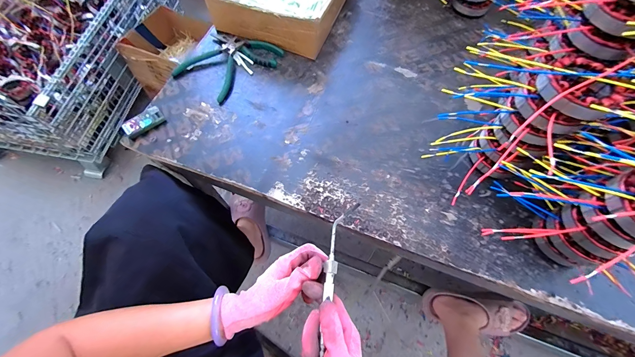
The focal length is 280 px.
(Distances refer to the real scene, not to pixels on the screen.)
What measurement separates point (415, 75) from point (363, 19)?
19.6 centimetres

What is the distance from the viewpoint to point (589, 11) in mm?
363

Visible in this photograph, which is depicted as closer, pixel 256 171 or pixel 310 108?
pixel 256 171

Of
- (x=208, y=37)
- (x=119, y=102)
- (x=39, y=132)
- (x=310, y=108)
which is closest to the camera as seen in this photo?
(x=310, y=108)

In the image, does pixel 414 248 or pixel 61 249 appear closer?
pixel 414 248

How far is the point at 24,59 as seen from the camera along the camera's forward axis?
3.390 ft

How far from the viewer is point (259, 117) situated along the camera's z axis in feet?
1.697

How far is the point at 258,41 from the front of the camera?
58.8cm

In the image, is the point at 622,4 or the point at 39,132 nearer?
the point at 622,4

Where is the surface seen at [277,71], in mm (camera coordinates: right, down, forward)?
(-81, -216, 566)

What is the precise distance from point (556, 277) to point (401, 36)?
0.540m

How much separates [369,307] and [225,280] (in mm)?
547

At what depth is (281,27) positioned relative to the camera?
0.536 m

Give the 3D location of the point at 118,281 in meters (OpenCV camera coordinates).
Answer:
(-0.281, 0.146, 0.394)

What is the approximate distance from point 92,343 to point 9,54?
1.396 meters

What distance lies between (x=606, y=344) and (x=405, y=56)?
3.444 ft

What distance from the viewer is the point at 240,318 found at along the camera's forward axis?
1.117 ft

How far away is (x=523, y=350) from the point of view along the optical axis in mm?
842

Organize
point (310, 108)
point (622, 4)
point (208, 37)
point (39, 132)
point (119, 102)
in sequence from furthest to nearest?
point (119, 102) > point (39, 132) > point (208, 37) > point (310, 108) > point (622, 4)

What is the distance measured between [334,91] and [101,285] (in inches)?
19.69

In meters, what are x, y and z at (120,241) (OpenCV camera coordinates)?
(-0.281, 0.090, 0.399)

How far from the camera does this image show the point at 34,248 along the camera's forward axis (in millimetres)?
966

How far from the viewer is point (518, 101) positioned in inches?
14.88
